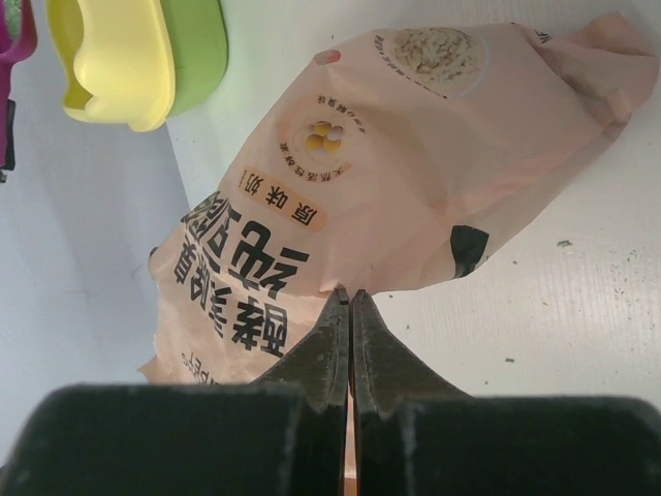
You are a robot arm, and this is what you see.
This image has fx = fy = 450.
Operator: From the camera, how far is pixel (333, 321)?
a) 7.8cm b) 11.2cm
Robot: b
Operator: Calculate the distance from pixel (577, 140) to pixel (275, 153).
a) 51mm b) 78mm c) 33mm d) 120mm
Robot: d
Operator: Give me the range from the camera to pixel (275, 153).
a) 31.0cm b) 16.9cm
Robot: b
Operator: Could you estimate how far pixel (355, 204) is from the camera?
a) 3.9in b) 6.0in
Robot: b
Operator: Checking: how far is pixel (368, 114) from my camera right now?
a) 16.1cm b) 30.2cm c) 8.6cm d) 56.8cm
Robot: a
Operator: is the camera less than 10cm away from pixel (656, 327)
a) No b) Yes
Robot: a
